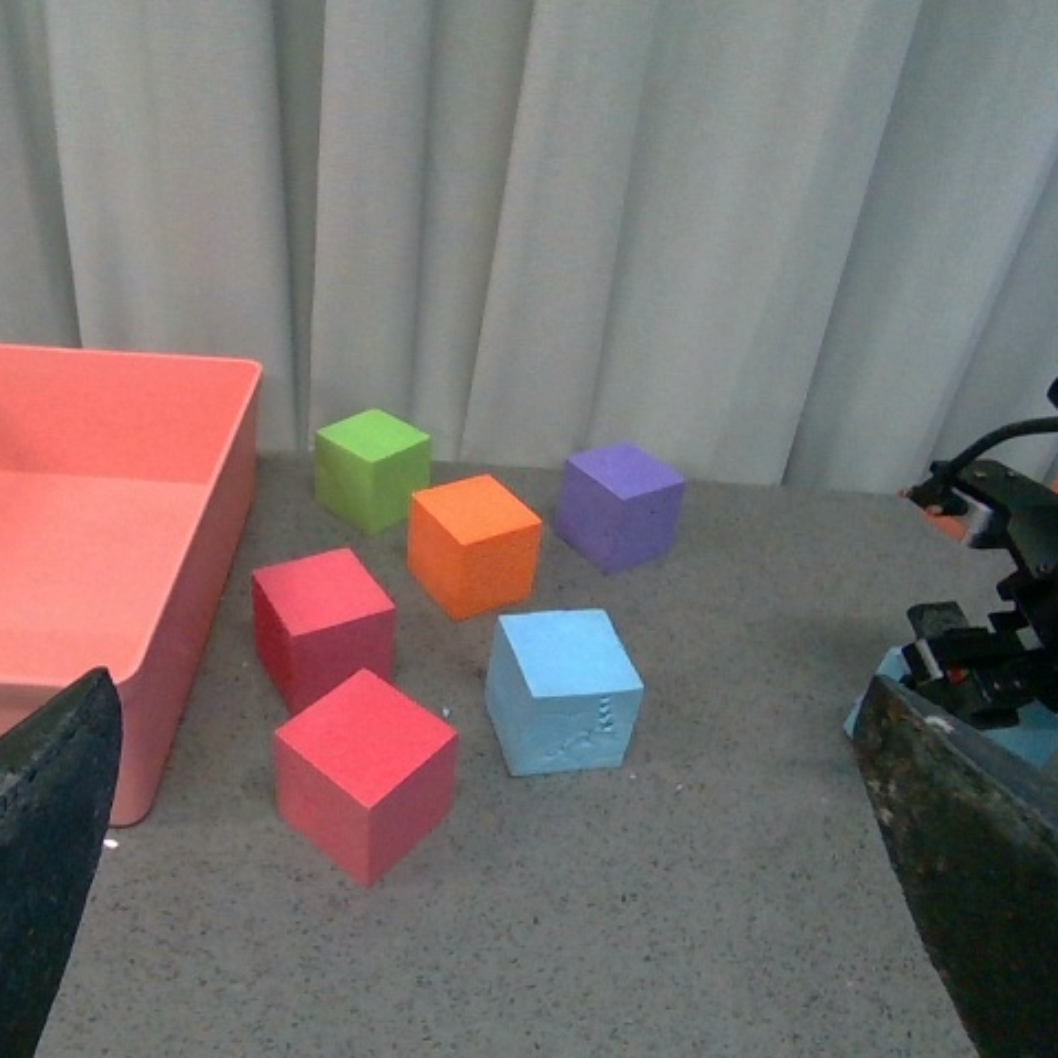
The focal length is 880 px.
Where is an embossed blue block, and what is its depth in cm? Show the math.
Position in the image: (565, 688)
Edge pixels: (556, 610), (572, 770)
Span in pixels = √((572 - 556)² + (770 - 610)²) = 161 px
Real span ≈ 8.2 cm
Distance from the camera = focal length × real span / span in pixels = 880 × 8.2 / 161 = 44.8 cm
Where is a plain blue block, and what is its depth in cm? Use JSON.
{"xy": [1041, 732], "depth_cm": 40.5}
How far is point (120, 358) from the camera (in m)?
0.616
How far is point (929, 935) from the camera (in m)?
0.087
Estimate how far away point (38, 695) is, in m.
0.349
